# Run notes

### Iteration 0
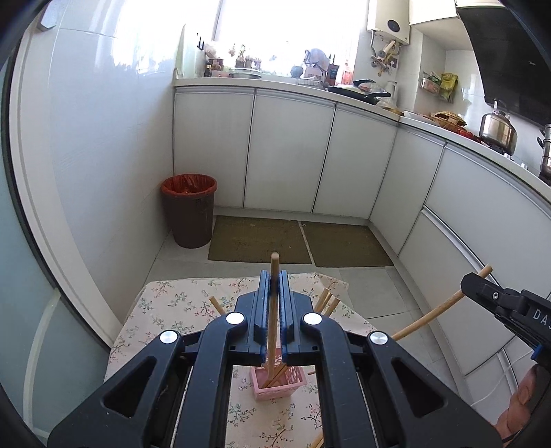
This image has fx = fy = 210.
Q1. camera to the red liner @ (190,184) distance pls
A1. 39.4 in


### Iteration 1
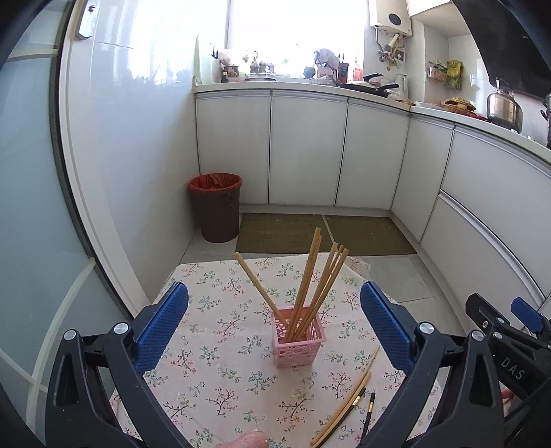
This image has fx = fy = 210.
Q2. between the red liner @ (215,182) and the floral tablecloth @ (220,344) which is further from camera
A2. the red liner

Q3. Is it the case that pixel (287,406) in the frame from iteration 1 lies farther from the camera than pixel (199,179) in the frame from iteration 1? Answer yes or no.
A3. no

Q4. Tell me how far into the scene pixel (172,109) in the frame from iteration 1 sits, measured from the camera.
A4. 27.9 in

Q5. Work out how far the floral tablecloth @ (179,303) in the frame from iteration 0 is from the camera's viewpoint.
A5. 17.1 in

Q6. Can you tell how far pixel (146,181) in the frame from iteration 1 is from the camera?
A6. 24.3 in

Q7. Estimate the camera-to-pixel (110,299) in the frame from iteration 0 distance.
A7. 19.1 in

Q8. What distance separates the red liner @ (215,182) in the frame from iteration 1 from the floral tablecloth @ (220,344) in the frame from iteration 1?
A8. 35.3 in

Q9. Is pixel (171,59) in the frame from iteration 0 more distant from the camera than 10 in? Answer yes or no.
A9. yes

